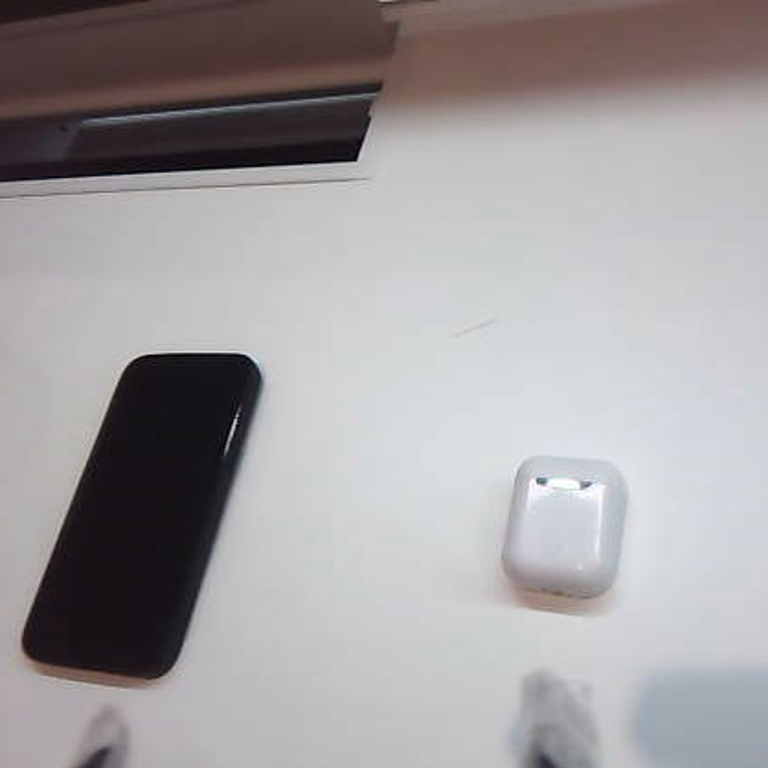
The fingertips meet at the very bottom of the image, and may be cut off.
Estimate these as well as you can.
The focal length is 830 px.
> Quick sanity check: is the phone closer than 700 millimeters to the end effector tips?
Yes.
> Quick sanity check: is the wireless headphone case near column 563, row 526 closer than 500 millimeters to the end effector tips?
Yes.
